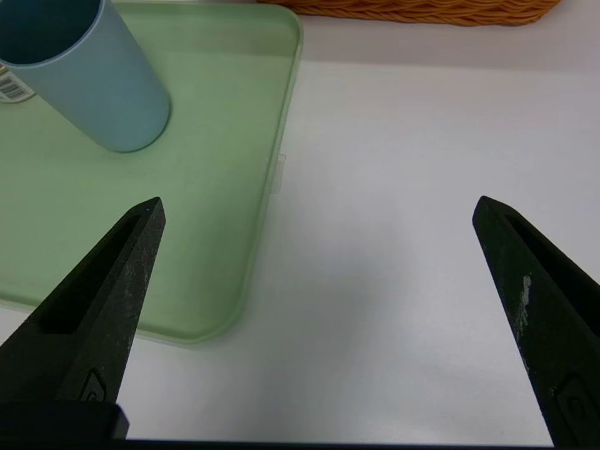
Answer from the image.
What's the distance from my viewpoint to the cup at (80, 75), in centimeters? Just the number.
22.1
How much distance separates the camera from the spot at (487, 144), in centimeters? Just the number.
27.8
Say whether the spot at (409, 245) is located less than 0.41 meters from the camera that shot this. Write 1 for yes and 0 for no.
1
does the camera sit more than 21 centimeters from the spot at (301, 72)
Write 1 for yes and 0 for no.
1
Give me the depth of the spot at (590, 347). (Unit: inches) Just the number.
2.8
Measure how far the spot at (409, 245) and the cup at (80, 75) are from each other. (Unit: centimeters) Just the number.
21.9
